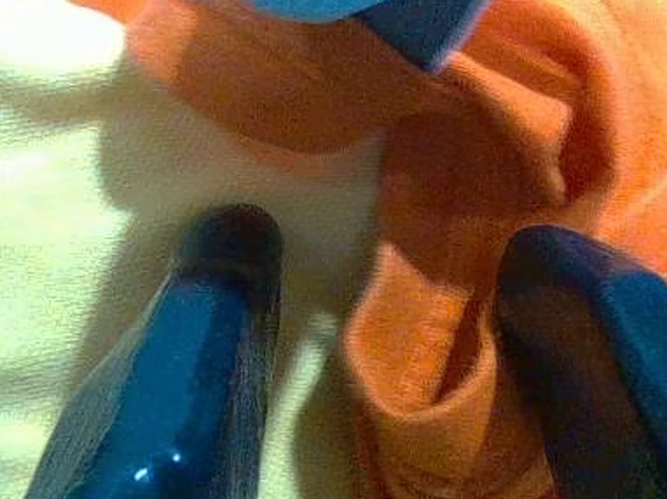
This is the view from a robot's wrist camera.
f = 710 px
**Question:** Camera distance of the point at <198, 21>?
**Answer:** 9.2 centimeters

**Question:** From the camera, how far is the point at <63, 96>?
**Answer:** 9.9 centimeters

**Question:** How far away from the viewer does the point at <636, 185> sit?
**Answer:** 11.0 centimeters

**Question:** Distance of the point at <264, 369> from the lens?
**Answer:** 8.2 centimeters

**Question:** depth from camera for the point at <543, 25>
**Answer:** 9.7 centimeters

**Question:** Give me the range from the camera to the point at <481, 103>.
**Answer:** 9.4 centimeters

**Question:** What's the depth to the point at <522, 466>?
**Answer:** 9.3 centimeters

